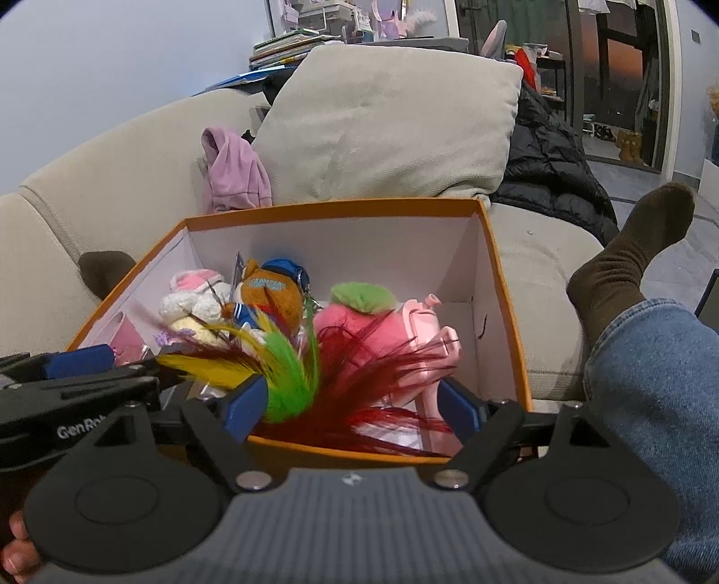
How far is the point at column 358, row 415 from where the picture was taken?
The point at column 358, row 415 sits about 17.7 centimetres away.
How far is the point at column 161, row 365 from where the picture was taken?
The point at column 161, row 365 sits about 14.2 centimetres away.
How far is the point at column 387, row 121 from where the picture was taken?
The point at column 387, row 121 sits about 44.5 centimetres away.
How far is the point at column 490, row 298 from where the picture was taken?
The point at column 490, row 298 sits about 20.8 centimetres away.
How far is the point at column 66, row 265 from where the picture was taken?
The point at column 66, row 265 sits about 30.9 centimetres away.
